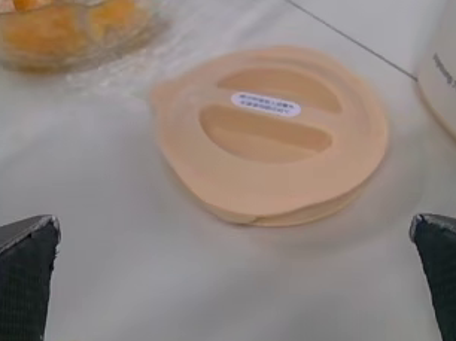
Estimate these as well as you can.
Where the cream round lid @ (271, 131) currently is, that's where the white sticker @ (258, 102) should go; what's the move in the camera's left/right, up/down and forward/back directions? right: 0.007 meters, down: 0.017 meters, back: 0.004 meters
Is the cream round lid @ (271, 131) more than 0.2 meters wide? no
